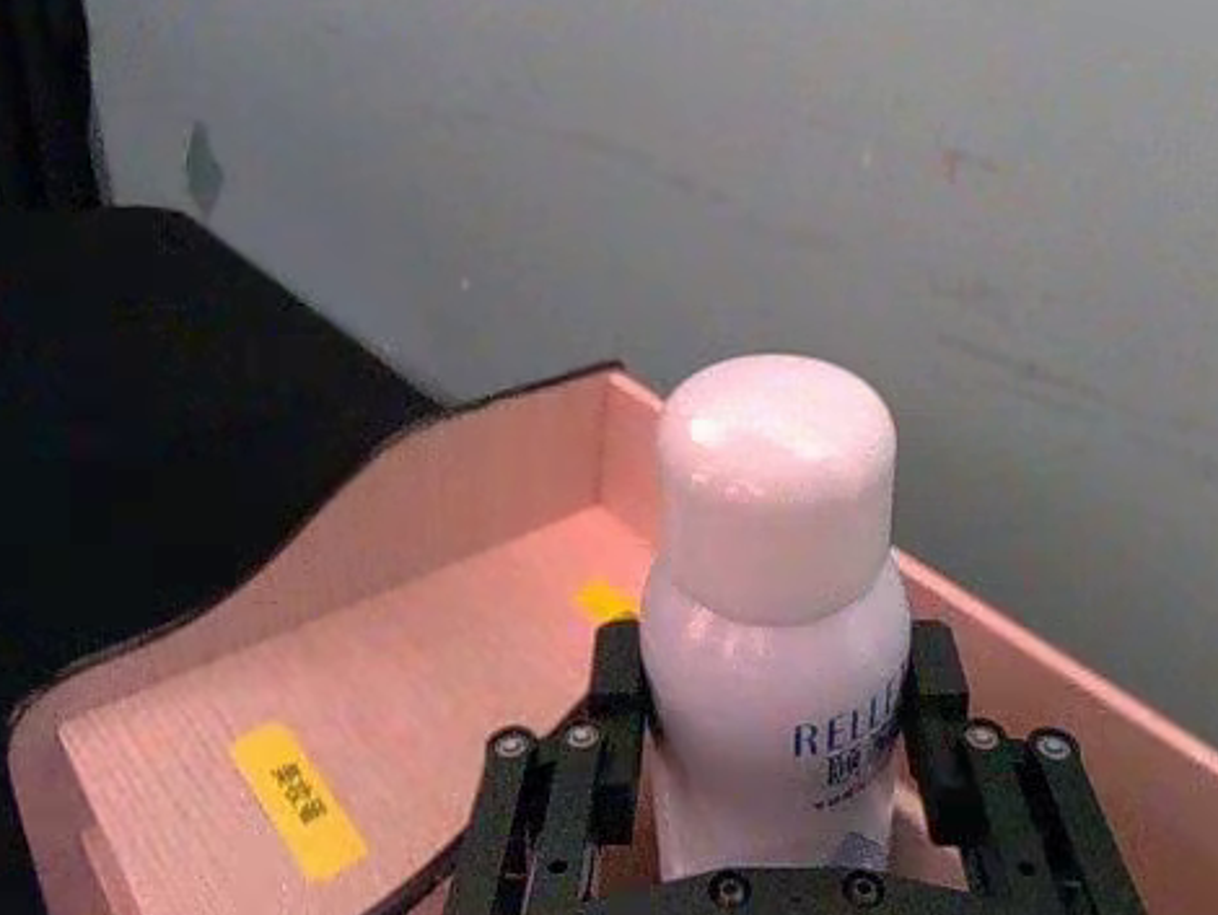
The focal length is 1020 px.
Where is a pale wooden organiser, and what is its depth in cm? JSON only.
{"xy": [423, 493], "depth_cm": 31.0}
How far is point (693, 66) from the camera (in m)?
0.39
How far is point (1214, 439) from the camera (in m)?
0.29
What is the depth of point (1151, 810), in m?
0.23
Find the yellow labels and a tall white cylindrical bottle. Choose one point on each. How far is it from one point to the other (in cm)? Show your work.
Yellow labels: at (296, 799), depth ≈ 24.4 cm
Tall white cylindrical bottle: at (773, 675), depth ≈ 13.4 cm
Difference across the image ≈ 12.8 cm
Depth difference = 24.4 - 13.4 = 11.0 cm
Distance = √(difference across the image² + depth difference²) = √(12.8² + 11.0²) = 16.9 cm
